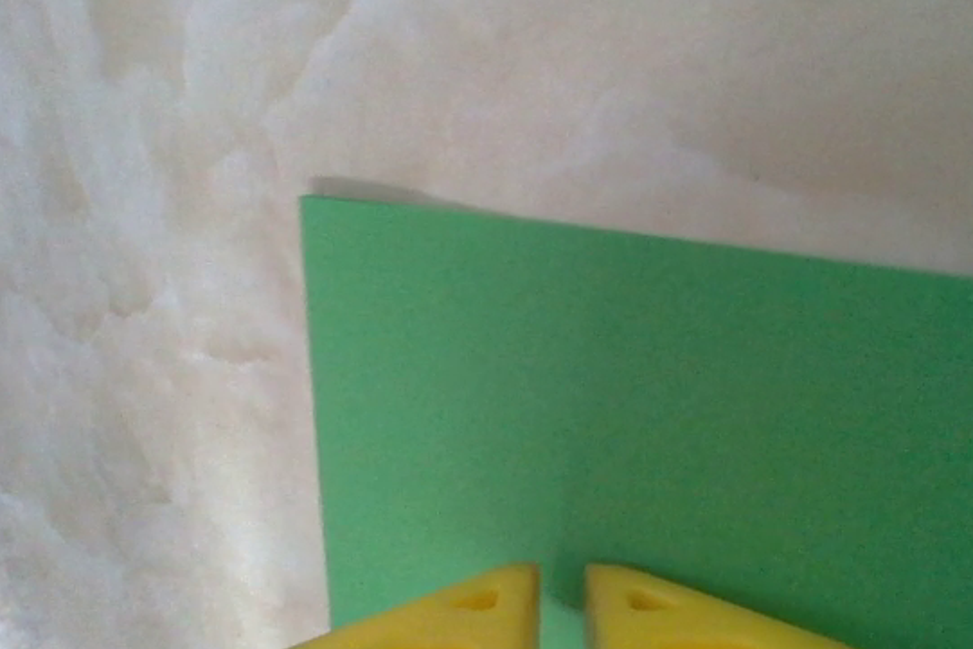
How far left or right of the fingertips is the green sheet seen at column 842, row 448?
Right 2.7 cm.
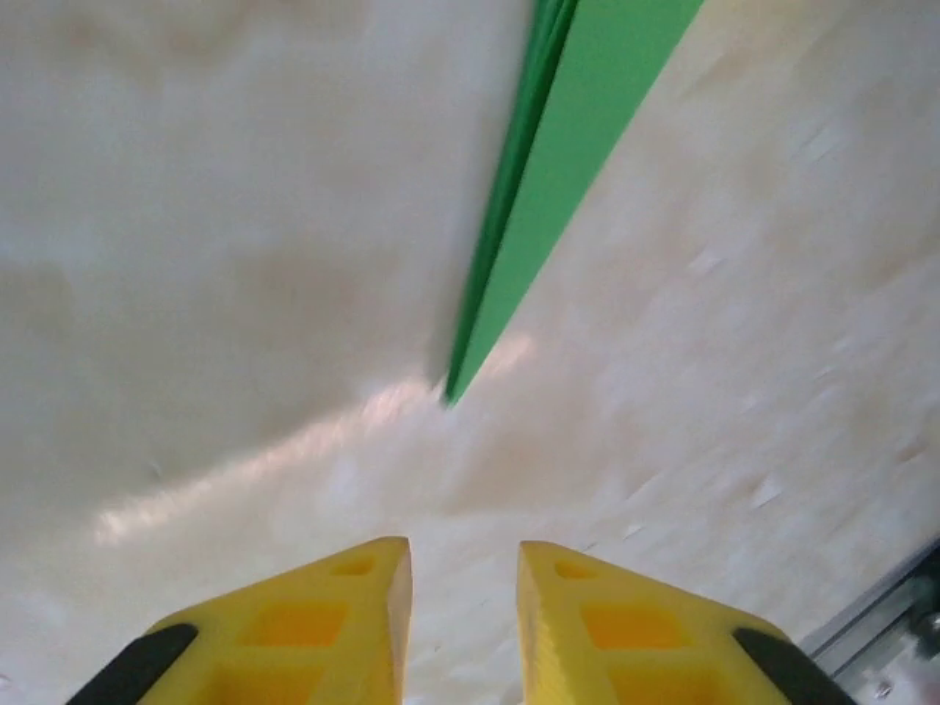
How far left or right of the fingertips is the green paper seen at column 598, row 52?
Right 2.8 cm.
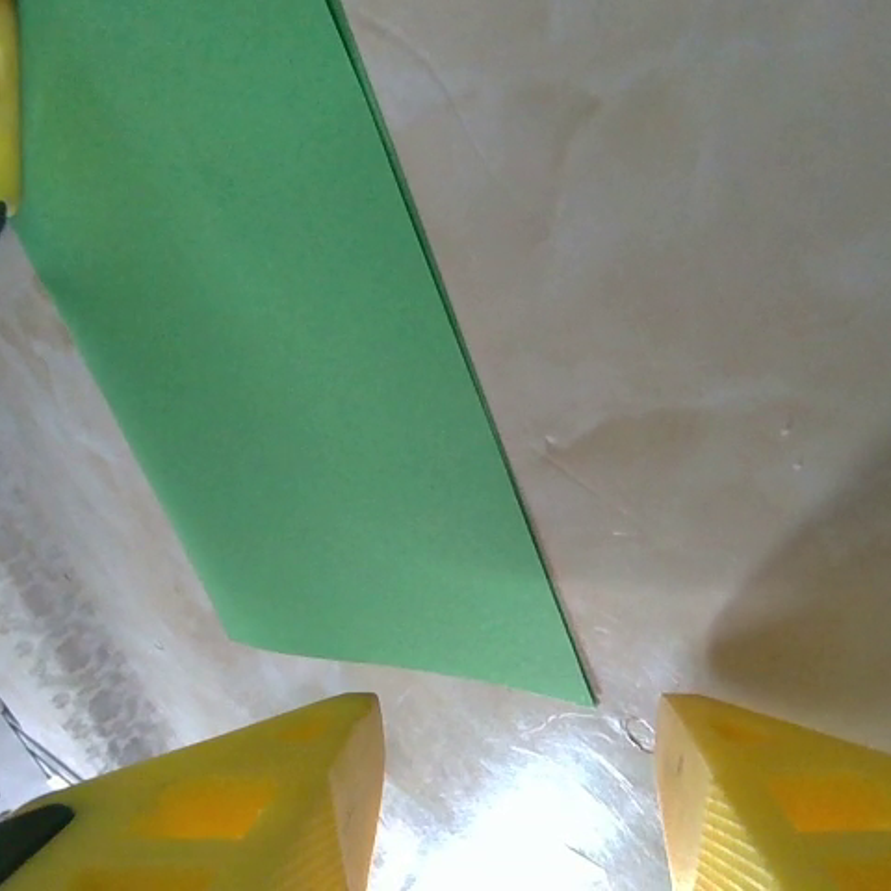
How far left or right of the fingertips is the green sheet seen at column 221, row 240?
Left 4.3 cm.
